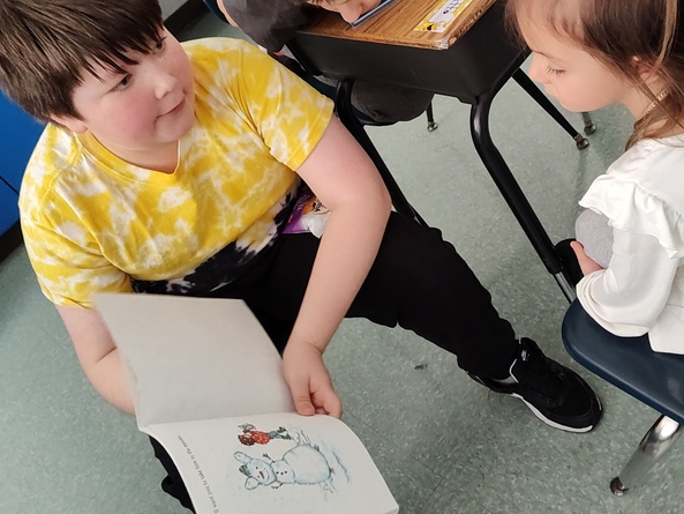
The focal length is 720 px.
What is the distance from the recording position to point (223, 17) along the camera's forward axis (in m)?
1.53

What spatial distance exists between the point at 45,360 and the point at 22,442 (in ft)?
0.85

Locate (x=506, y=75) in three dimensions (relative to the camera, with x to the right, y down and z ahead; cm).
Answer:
(26, -28, 109)

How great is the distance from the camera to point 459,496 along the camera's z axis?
1367mm

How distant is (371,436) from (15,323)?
132 centimetres

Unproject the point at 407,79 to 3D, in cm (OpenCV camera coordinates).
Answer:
(11, -29, 115)

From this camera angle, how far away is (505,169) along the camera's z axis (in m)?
1.10

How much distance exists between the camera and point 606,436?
1.30 meters

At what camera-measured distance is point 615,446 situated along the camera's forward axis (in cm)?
128

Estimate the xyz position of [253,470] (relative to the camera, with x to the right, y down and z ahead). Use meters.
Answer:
(-0.10, 0.24, 0.87)

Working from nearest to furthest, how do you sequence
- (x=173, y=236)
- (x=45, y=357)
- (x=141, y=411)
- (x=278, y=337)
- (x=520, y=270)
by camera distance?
1. (x=141, y=411)
2. (x=173, y=236)
3. (x=278, y=337)
4. (x=520, y=270)
5. (x=45, y=357)

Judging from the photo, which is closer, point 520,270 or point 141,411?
point 141,411

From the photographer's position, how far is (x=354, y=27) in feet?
3.64

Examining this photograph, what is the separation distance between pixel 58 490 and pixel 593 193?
60.4 inches

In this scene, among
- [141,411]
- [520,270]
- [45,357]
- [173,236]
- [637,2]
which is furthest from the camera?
[45,357]

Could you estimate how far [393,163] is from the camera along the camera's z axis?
2104 millimetres

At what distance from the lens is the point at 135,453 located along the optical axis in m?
1.78

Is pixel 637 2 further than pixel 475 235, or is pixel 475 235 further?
pixel 475 235

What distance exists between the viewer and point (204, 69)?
1.04 meters

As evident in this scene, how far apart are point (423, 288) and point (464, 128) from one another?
1037 millimetres

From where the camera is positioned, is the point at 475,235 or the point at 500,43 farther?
the point at 475,235

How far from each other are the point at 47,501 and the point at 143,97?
4.07 ft

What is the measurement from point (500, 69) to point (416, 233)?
0.96ft
